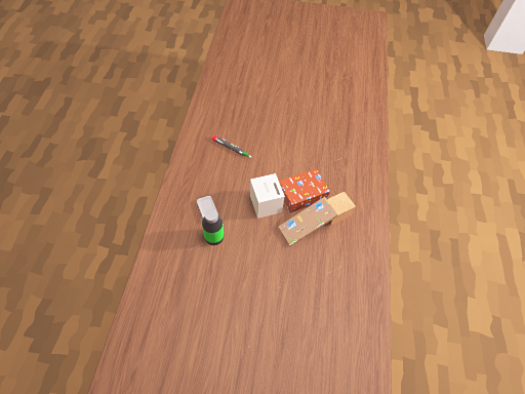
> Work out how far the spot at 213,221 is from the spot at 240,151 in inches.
about 11.6 inches
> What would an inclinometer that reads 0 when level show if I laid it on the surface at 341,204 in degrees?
about 0 deg
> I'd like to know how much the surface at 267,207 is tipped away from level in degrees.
about 90 deg
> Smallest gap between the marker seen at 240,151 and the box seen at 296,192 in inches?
about 4.9 inches
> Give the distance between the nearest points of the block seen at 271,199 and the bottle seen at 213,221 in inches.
about 3.8 inches
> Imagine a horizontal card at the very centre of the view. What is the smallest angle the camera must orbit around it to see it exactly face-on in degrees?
about 33 deg
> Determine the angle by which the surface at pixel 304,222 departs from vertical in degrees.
about 71 deg
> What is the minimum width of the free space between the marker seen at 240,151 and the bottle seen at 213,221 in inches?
about 9.3 inches
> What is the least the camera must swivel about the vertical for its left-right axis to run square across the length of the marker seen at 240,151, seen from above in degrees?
about 61 deg
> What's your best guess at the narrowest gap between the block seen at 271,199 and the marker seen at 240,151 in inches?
about 4.6 inches
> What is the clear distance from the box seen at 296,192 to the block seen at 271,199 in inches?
about 0.5 inches
